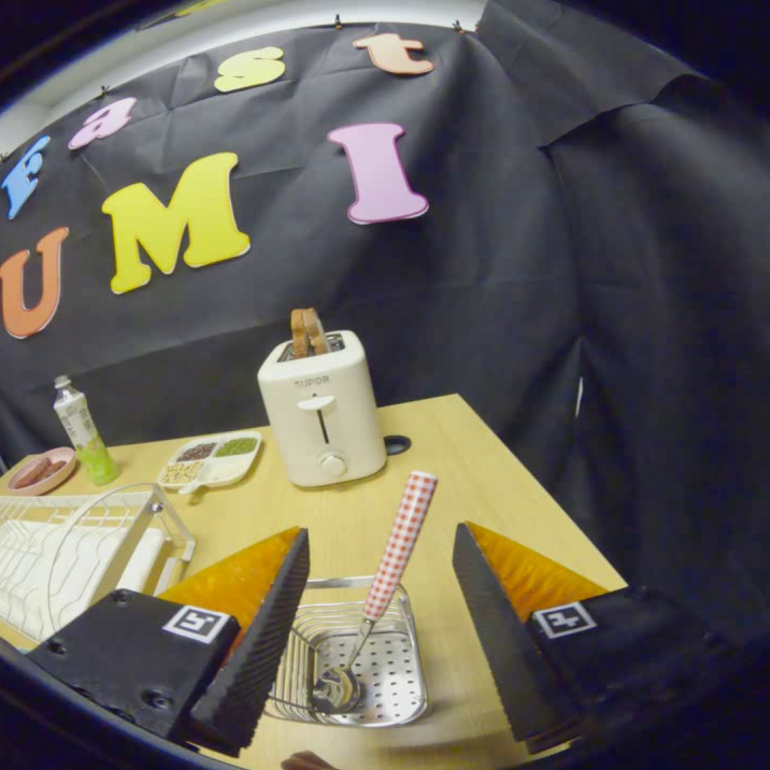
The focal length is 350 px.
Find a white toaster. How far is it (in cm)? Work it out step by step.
Position in the image: (314, 388)
Edge pixels: (270, 421), (374, 398)
Apparent size = sqrt((374 - 270)**2 + (421 - 398)**2) = 107 px
Actual size ~ 12.0 cm
Depth = focal length * actual size / apparent size = 350 * 12.0 / 107 = 39.3 cm
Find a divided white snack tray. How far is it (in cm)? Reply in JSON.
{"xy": [224, 471], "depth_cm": 45.2}
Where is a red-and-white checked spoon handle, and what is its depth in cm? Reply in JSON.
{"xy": [419, 487], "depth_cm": 12.7}
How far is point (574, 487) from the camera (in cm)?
85.9
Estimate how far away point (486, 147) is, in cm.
56.5
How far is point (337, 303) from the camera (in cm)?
66.6
